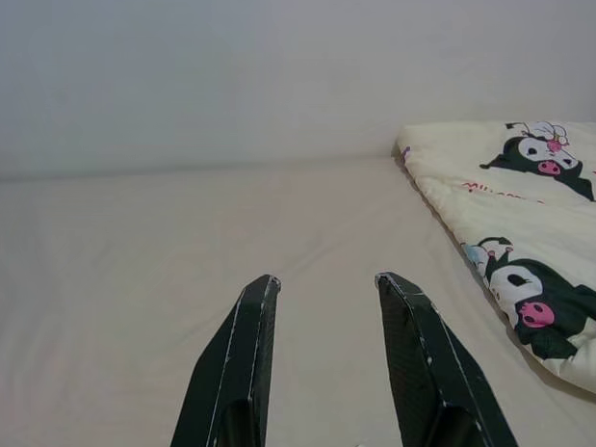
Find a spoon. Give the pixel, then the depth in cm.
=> no spoon in this image
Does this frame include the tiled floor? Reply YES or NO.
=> NO
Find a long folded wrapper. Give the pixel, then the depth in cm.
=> no long folded wrapper visible
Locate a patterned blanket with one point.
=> [530, 232]
